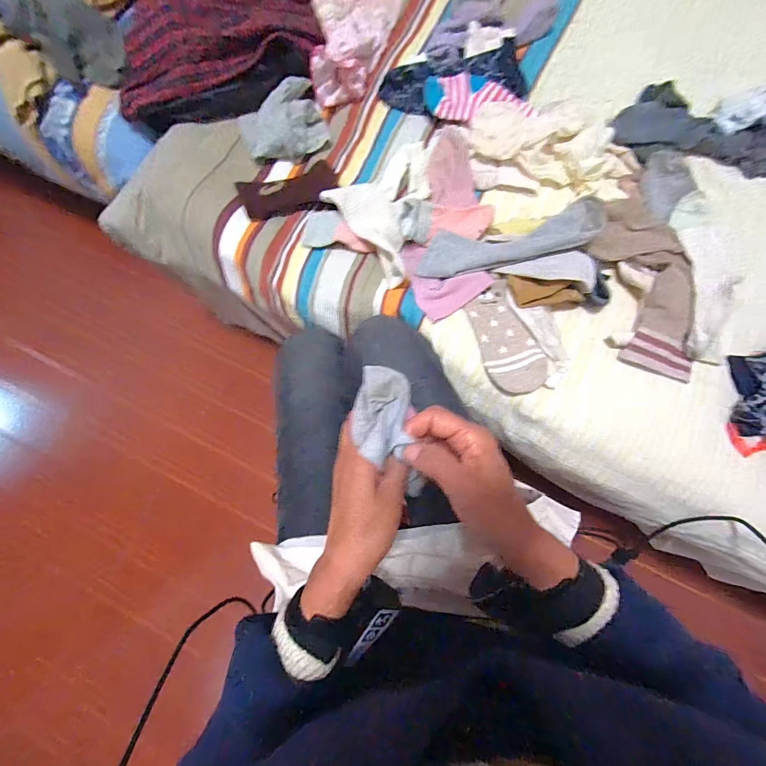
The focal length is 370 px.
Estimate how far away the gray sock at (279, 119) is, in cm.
52.9
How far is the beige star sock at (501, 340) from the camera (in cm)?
46.7
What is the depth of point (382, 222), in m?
0.464
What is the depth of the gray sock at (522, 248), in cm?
46.6
